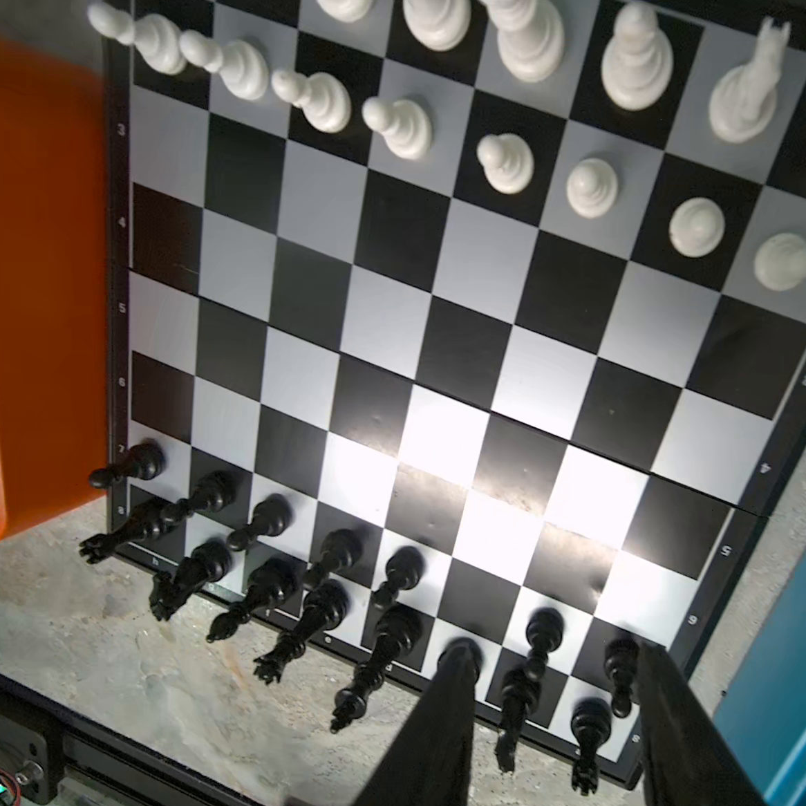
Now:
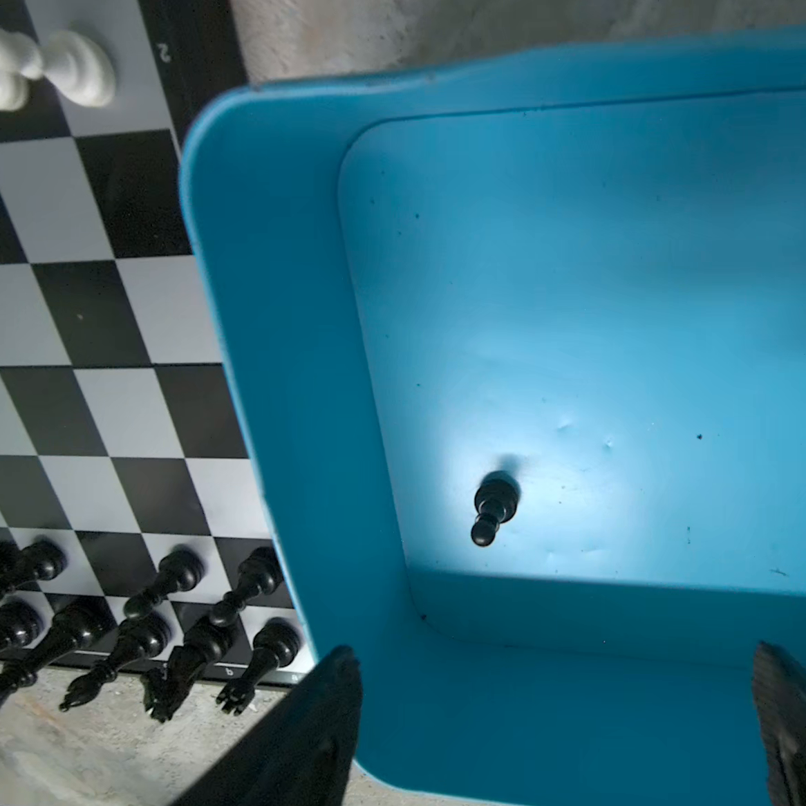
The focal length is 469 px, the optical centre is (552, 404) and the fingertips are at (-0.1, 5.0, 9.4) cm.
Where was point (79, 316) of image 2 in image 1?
[610, 411]
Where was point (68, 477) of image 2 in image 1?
[483, 516]
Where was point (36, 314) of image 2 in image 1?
[567, 392]
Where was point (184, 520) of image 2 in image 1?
[575, 593]
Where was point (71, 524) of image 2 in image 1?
[453, 551]
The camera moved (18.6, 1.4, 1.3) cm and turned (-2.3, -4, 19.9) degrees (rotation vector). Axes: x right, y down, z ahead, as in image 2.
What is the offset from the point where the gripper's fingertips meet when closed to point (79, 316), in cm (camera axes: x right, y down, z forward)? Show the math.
Same point in image 1: (610, 411)
Lens distortion: small
Without the rotation = (610, 411) rotated by (2.3, 4, -19.9) degrees = (639, 366)
Parallax in x = 639 − 79 = 560 px
Pixels from centre = 639 − 552 = 87 px
Depth = (focal length × move right − pixels from centre × move ahead) ÷ parallax = (469 × 18.6 − 87 × 1.3) ÷ 560 = (8723.4 − 113.1) ÷ 560 = 8610.3 ÷ 560 = 15.4 cm
Right of the camera ≈ -15.7 cm
Down from the camera ≈ -2.7 cm
Offset = (right, down, depth) − fingertips = (-15.7, -2.7, 15.4) − (-0.1, 5.0, 9.4) = (-15.6, -7.7, 6.0) cm
Would closing now pinch that exact spot? no
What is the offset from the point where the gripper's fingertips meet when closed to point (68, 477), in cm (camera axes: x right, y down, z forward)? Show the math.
Same point in image 1: (483, 516)
Lens distortion: small
Without the rotation = (483, 516) rotated by (2.3, 4, -19.9) degrees = (554, 507)
Parallax in x = 554 − 68 = 486 px
Pixels from centre = 554 − 552 = 2 px
Depth = (focal length × move right − pixels from centre × move ahead) ÷ parallax = (469 × 18.6 − 2 × 1.3) ÷ 486 = (8723.4 − 2.6) ÷ 486 = 8720.8 ÷ 486 = 17.9 cm
Right of the camera ≈ -18.7 cm
Down from the camera ≈ 2.6 cm
Offset = (right, down, depth) − fingertips = (-18.7, 2.6, 17.9) − (-0.1, 5.0, 9.4) = (-18.6, -2.4, 8.5) cm
Would closing now pinch that exact spot? no
